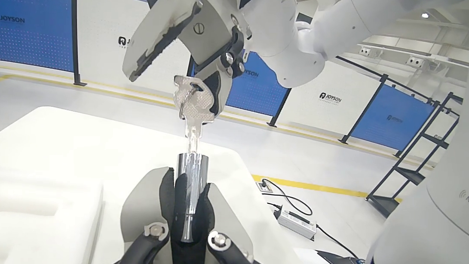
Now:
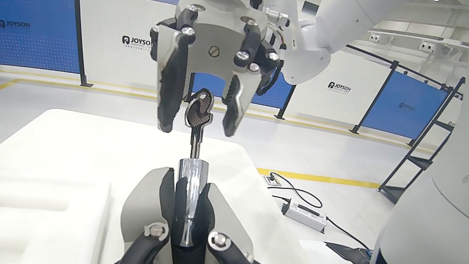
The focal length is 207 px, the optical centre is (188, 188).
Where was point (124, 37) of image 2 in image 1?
[120, 38]
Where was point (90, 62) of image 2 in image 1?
[84, 61]
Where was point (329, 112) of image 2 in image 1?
[320, 121]
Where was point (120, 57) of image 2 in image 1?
[115, 57]
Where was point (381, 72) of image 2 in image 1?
[370, 84]
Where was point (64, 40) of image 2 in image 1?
[59, 37]
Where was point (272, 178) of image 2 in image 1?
[264, 184]
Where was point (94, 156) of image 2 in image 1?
[86, 158]
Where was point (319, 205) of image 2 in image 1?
[309, 212]
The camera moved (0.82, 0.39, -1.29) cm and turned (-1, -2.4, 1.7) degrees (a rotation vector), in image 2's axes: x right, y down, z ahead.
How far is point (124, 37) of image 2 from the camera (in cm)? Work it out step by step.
In image 1: (120, 38)
Lens distortion: too large to triangulate
Depth ~ 246.8 cm
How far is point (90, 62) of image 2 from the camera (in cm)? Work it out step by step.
In image 1: (84, 61)
Lens distortion: small
Corrected for the turn = (84, 61) rotated by (1, 2.4, -1.7) degrees = (90, 62)
Shift in x = 90 - 90 = 0 px, too small to triangulate
Depth ~ 262.7 cm
